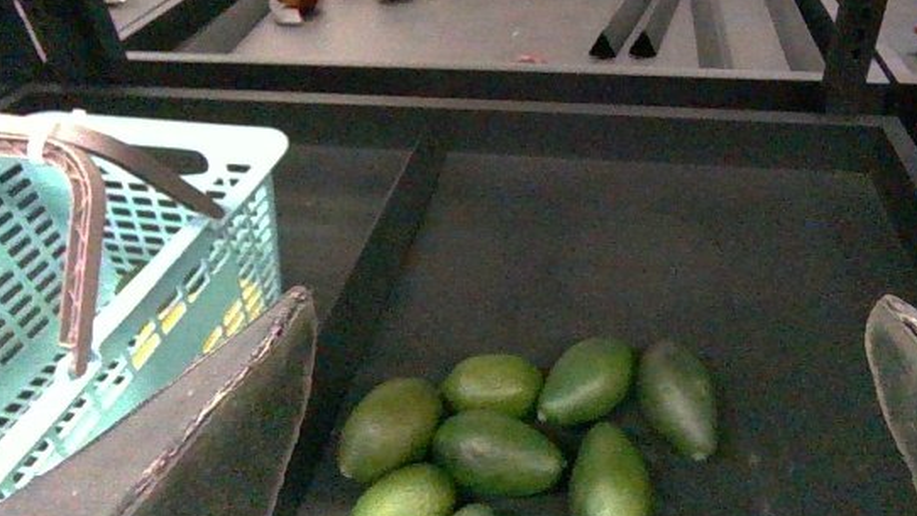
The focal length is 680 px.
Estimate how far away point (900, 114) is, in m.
0.874
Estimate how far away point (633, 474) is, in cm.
45.7
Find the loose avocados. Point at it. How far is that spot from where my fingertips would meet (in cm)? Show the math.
Where the fingertips would meet: pixel (587, 317), depth ≈ 10.0 cm
Loose avocados: pixel (499, 447), depth ≈ 48.8 cm
Ahead = object depth - fingertip depth = 48.8 - 10.0 = 38.8 cm
Right of the fingertips ≈ -3.3 cm
Down from the fingertips ≈ 18.2 cm
Distance = sqrt(ahead^2 + right^2 + down^2) = sqrt(38.8^2 + (-3.3)^2 + 18.2^2) = 43.0 cm
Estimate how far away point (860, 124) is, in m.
0.801
